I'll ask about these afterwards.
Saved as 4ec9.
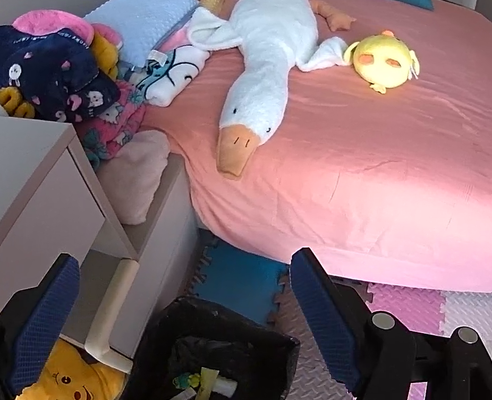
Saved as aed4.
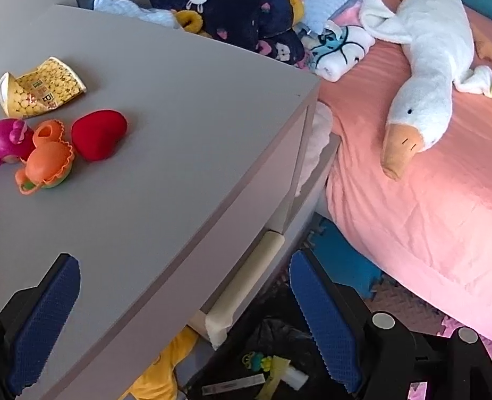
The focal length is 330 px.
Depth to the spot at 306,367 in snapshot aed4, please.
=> 30.9 inches.
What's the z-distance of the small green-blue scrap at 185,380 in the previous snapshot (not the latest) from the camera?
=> 30.5 inches.
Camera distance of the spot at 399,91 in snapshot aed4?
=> 25.2 inches.
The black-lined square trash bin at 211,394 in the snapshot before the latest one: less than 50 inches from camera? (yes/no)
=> Yes.
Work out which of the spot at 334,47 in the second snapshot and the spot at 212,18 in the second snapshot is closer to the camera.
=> The spot at 212,18 in the second snapshot.
